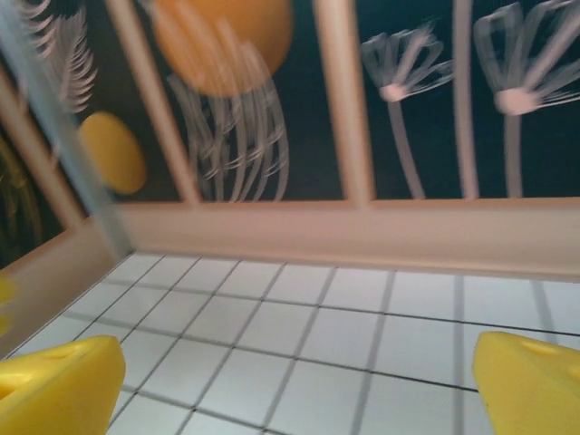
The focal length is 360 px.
Between the spot at (x=54, y=149) and the spot at (x=371, y=120), what's the distance (centimeters)? Number only.
65.4

Between the spot at (x=96, y=78) and the spot at (x=140, y=112), what's the distance (centimeters)? Number only.
10.7

Between the spot at (x=449, y=106) and the spot at (x=263, y=224), what's the distance (centimeters)? Number only.
37.8

Estimate the camera's range to the spot at (x=263, y=224). Use centimeters. Number only.
69.2

How far is the spot at (x=54, y=149) from me, looking through this camera (centimeters)? Number only.
74.6

which of the spot at (x=449, y=106) and the spot at (x=96, y=78) does the camera see from farther away
spot at (x=96, y=78)

Find which of the spot at (x=140, y=112) and the spot at (x=242, y=72) lies farther from the camera.
spot at (x=140, y=112)

Where along the depth axis is the spot at (x=371, y=120), counting from the camera (centimeters)? Number only.
51.7

